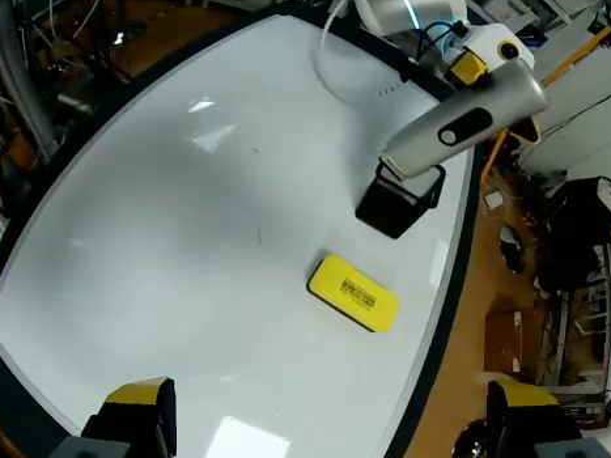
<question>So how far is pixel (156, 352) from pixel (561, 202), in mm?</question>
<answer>1888mm</answer>
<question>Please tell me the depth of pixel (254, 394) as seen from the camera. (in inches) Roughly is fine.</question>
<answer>10in</answer>
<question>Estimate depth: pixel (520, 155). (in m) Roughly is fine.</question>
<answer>1.99m</answer>
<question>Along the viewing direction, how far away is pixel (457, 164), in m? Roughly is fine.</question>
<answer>0.50m</answer>
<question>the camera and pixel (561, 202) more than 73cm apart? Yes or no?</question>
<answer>yes</answer>
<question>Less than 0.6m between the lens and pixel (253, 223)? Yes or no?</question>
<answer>yes</answer>
